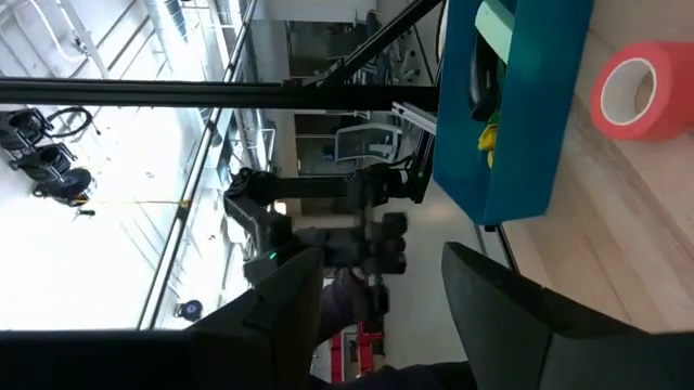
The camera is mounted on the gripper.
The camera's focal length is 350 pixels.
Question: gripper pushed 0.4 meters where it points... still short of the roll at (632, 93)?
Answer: No.

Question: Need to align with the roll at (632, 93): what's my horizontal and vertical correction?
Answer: Right by 0.19 meters and up by 0.04 meters.

